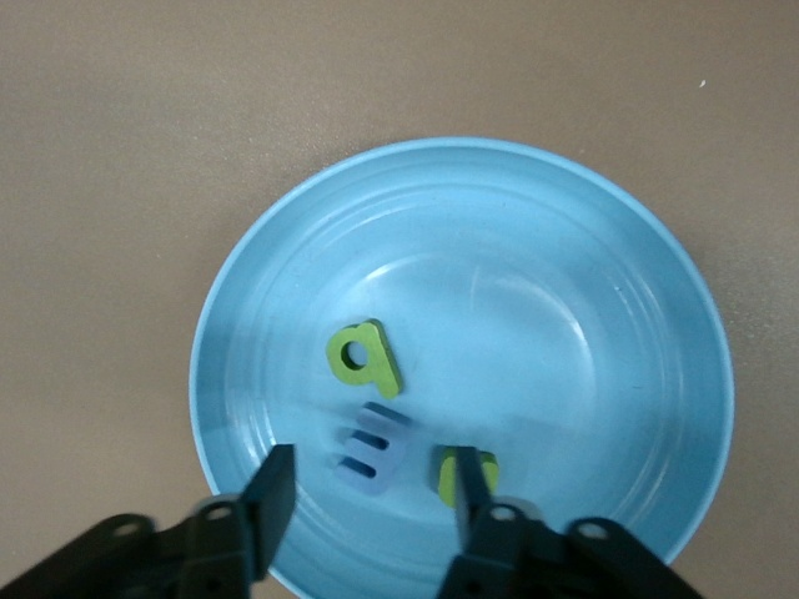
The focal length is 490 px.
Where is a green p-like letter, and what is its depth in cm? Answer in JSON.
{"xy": [363, 356], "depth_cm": 19.5}
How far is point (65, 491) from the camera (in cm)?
22.5
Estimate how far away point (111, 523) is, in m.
0.106
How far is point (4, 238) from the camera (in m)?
0.206
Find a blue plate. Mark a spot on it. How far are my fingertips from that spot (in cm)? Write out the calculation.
Where the fingertips would meet: at (373, 487), depth ≈ 16.4 cm
Blue plate: at (599, 225), depth ≈ 16.8 cm
Forward = object depth - fingertip depth = 16.8 - 16.4 = 0.4 cm
Right of the fingertips ≈ 7.9 cm
Down from the fingertips ≈ -9.0 cm
Straight-line distance = √(forward² + right² + down²) = √(0.4² + 7.9² + (-9.0)²) = 12.0 cm
